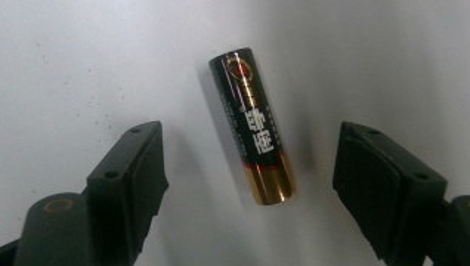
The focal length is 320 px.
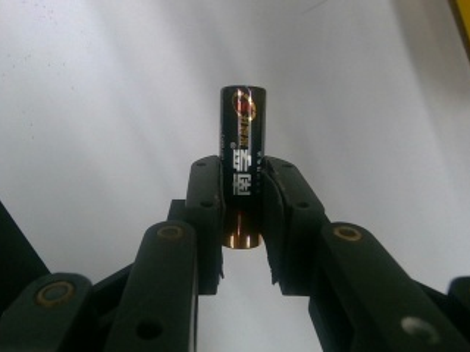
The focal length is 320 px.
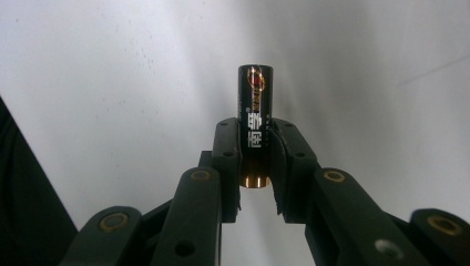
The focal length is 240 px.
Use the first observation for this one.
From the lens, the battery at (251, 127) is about 3.8 inches away.
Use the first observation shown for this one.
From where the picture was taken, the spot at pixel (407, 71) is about 4.6 inches away.
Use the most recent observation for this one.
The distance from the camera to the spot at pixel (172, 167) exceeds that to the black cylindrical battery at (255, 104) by 1.7 inches.
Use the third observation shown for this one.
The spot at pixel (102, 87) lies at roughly 5.3 inches from the camera.
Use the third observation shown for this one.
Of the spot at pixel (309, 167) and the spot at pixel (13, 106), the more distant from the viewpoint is the spot at pixel (13, 106).
